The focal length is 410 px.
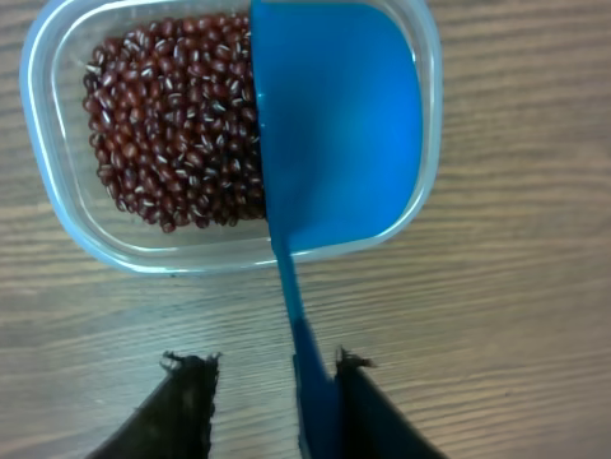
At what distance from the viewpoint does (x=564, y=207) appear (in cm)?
28.4

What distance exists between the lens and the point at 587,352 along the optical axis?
33.4 cm

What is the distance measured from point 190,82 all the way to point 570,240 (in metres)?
0.269

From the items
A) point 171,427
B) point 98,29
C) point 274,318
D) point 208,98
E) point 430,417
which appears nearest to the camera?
point 171,427

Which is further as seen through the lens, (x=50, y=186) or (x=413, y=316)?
(x=413, y=316)

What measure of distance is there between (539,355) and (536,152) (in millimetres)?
159

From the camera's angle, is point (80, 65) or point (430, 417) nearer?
point (80, 65)

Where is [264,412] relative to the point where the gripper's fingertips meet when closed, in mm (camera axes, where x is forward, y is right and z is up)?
(204, -24, -98)

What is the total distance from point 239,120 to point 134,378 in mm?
192

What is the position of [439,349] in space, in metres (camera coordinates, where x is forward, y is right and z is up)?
(0.307, 0.097, -0.087)

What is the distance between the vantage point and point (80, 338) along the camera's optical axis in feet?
0.831

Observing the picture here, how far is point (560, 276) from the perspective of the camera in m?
0.303

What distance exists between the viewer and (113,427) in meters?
0.281

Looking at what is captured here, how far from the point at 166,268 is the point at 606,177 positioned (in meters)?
0.283

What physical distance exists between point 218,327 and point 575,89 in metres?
0.264

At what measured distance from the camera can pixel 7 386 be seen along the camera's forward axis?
25.5cm

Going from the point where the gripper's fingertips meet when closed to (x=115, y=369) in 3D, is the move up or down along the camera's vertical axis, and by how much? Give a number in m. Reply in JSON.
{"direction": "down", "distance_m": 0.058}

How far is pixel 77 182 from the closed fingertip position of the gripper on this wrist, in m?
0.121

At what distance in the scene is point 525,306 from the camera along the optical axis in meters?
0.307

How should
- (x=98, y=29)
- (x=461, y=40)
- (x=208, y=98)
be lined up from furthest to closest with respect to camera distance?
1. (x=461, y=40)
2. (x=208, y=98)
3. (x=98, y=29)

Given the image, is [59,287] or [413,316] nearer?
[59,287]

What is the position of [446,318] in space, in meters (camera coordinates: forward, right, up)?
(0.298, 0.098, -0.062)

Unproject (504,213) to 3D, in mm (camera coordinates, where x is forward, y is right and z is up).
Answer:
(277, 129, 10)

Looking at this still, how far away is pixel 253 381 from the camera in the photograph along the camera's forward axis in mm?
288

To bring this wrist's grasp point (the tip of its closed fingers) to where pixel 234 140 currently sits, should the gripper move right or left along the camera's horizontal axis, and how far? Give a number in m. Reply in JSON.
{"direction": "left", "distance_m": 0.025}

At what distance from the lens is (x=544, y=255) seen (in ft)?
0.967

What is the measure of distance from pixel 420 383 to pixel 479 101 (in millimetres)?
201
